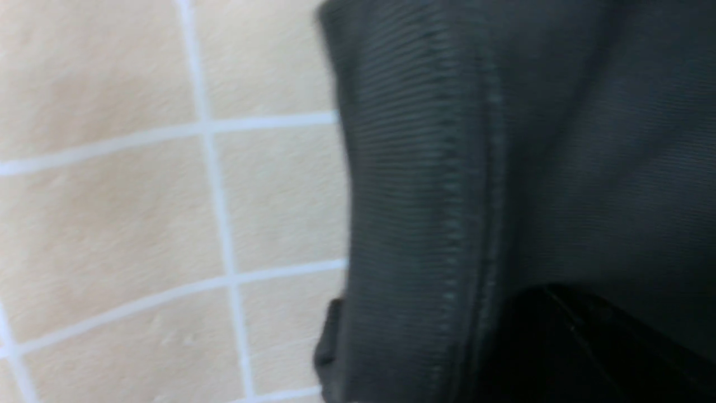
The distance between the lens and point (134, 75) is 106 mm.
Between point (133, 320) and point (36, 64), the nearer to the camera turns out to be point (36, 64).
The distance separating point (234, 197) and point (133, 320) is roughly 41 mm.
